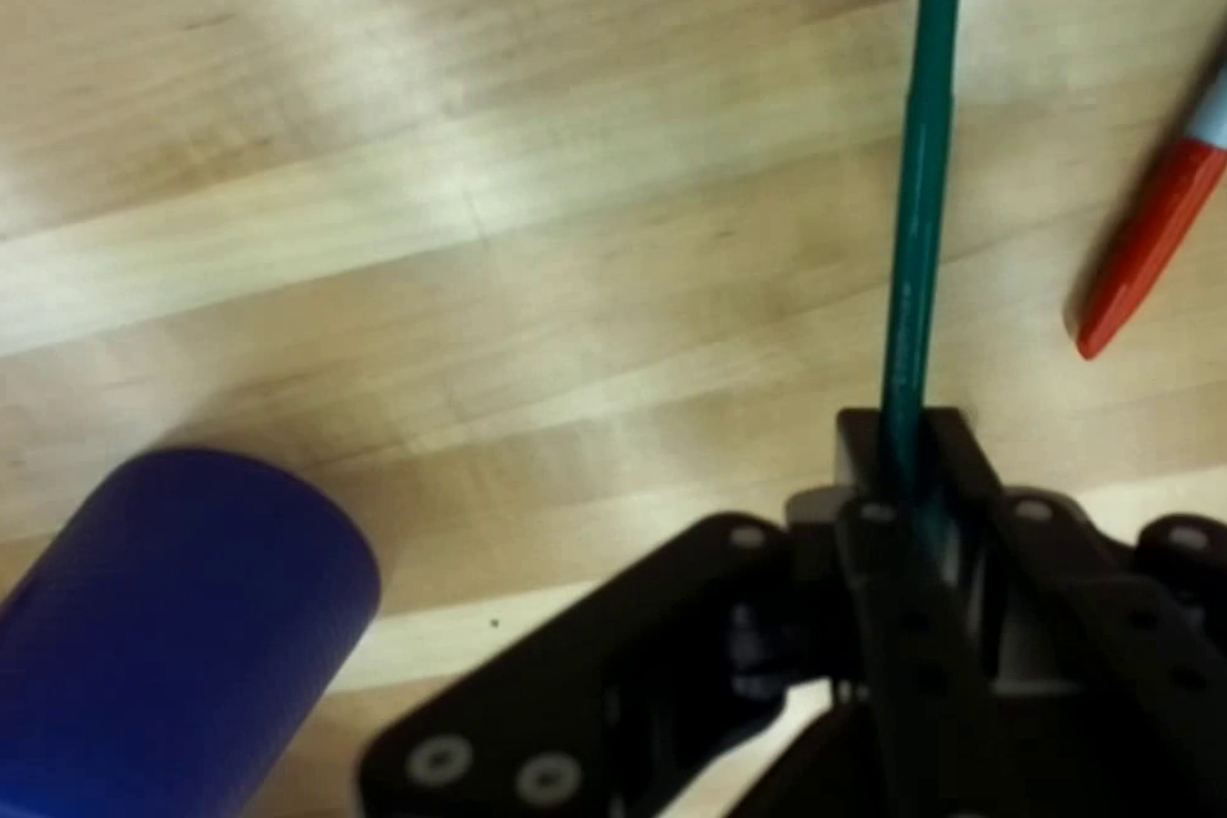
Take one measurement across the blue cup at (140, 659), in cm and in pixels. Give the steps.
Actual span ~ 7.1 cm
Endpoints: (30, 570), (271, 767)
Span in pixels = sqrt((271 - 30)**2 + (767 - 570)**2) = 311 px
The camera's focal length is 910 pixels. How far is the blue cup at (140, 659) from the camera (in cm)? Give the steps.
Distance from the camera = focal length * actual span / span in pixels = 910 * 7.1 / 311 = 20.8 cm
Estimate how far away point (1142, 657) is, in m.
0.091
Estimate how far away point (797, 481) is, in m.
0.237
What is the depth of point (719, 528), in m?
0.119
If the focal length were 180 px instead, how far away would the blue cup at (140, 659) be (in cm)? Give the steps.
Distance from the camera = focal length * actual span / span in pixels = 180 * 7.1 / 311 = 4.1 cm
